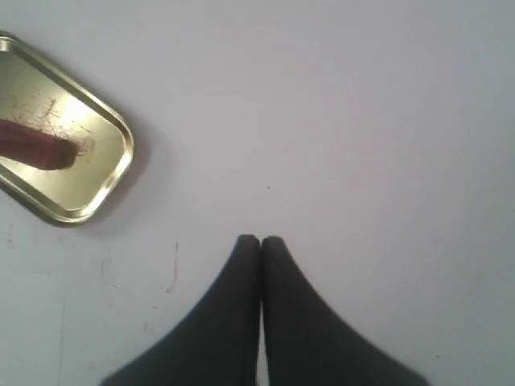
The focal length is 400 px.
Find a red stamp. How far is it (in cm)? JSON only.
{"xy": [36, 148], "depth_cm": 26.1}
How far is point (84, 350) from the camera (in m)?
0.257
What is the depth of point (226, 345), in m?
0.067
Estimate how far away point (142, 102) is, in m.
0.265
